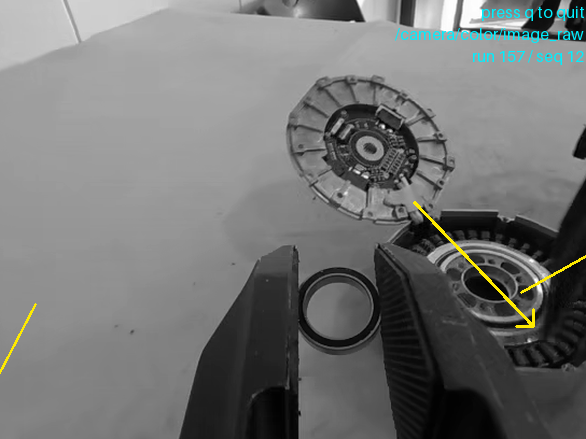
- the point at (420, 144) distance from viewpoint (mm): 191
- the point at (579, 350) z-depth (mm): 146
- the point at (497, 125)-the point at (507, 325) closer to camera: point at (507, 325)
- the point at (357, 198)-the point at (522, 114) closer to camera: point at (357, 198)
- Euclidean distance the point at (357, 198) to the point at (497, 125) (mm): 221
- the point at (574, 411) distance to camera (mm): 154
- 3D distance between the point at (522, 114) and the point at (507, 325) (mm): 258
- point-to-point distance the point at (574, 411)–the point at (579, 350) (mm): 26
